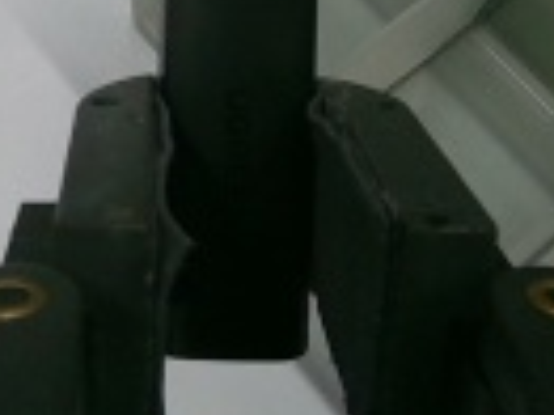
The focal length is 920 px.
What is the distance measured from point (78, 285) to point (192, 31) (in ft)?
0.094

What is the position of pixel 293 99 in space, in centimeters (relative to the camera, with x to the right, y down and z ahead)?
(0.1, -1.0, 8.9)

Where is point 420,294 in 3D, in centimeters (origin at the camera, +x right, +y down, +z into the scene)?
(1.1, 0.6, 7.4)

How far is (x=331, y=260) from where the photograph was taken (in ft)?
0.285

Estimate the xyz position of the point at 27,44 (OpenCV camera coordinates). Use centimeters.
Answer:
(-5.6, -3.6, 19.9)

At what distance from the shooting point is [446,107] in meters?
0.208

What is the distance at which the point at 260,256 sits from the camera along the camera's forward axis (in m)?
0.092

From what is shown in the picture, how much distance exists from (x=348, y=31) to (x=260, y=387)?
0.267ft

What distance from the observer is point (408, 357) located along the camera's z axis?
0.076 metres

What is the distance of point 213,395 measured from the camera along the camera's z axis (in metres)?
0.183

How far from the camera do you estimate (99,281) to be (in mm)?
70

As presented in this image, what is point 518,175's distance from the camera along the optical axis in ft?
0.675

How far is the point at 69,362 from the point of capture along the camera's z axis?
61mm

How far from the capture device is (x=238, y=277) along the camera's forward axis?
0.304 ft
